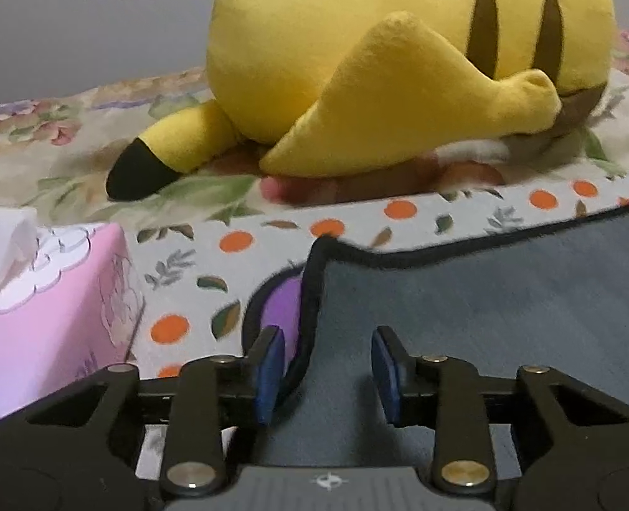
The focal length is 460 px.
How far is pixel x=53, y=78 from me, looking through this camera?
127.6 centimetres
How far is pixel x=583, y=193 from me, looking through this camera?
28.8 centimetres
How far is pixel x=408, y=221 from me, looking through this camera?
28.1 centimetres
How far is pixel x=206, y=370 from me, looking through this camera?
9.9 centimetres
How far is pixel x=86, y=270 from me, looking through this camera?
17.9 centimetres
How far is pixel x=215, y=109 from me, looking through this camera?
40.2 centimetres
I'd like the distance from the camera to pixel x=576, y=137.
39.7 centimetres
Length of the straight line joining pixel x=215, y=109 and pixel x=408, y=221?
22.1 centimetres
